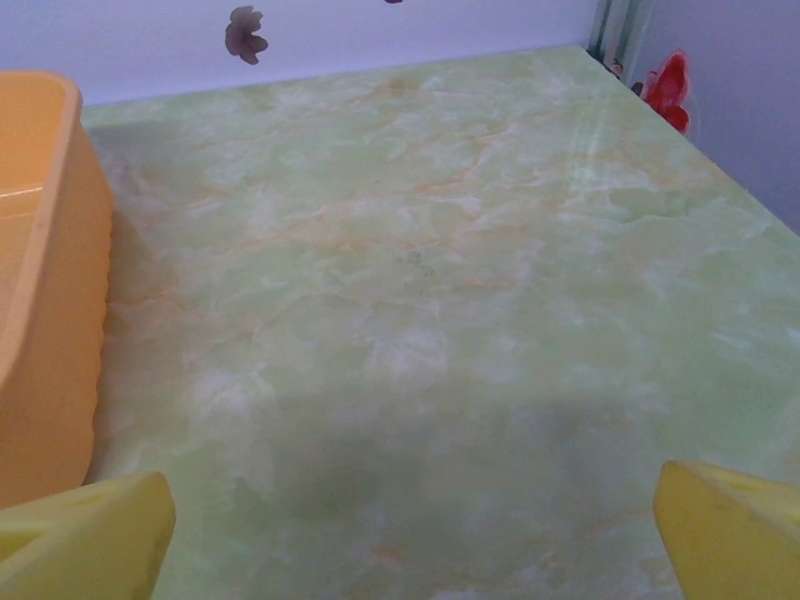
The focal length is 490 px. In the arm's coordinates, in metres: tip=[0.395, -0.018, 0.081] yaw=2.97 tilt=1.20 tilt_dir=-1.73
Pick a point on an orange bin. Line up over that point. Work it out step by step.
Orange bin: at (56, 200)
Spot straight below the gripper: (420, 587)
Gap right in the picture ≈ -0.120 m
Gap up in the picture ≈ 0.103 m
Picture right, in the arm's axes = (cos(yaw), sin(yaw)) = (cos(2.97), sin(2.97)) = (-0.985, 0.171)
Picture up, in the arm's axes = (-sin(yaw), cos(yaw)) = (-0.171, -0.985)
Move = gap right * picture right + gap up * picture up = -0.120 * (-0.985, 0.171) + 0.103 * (-0.171, -0.985) = (0.101, -0.122) m
New position = tip + move = (0.395, -0.018) + (0.101, -0.122) = (0.496, -0.140) m
Distance to move = sqrt(0.101^2 + (-0.122)^2) = 0.158 m
Already lined up (within 0.02 m)? 0.158 >= 0.02, so no
